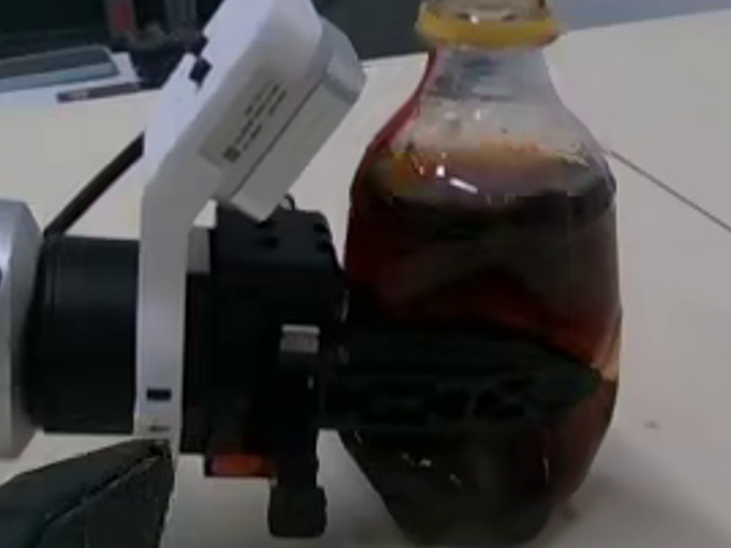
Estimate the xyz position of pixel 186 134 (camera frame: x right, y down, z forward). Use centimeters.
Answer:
(-3.6, -2.8, 22.6)

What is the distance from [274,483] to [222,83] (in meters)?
0.100

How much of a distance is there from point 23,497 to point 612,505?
0.239 m

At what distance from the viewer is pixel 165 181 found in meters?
0.230

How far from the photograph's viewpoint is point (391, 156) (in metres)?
0.253

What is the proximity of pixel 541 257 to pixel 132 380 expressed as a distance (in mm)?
100

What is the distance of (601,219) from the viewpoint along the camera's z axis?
0.839 feet

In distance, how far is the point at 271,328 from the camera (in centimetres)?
24.6

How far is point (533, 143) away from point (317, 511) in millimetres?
106

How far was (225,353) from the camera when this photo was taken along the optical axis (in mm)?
246

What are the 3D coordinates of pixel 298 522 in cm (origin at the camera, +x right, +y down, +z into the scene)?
(-1.6, 6.4, 26.7)

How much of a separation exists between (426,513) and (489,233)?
0.083 m

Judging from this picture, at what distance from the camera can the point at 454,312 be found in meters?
0.254

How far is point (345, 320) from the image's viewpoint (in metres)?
0.257

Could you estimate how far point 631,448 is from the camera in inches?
12.44

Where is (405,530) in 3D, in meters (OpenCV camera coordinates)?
(0.012, 0.072, 0.289)

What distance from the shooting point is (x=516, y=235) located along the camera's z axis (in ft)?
0.803

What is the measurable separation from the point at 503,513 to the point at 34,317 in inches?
5.06
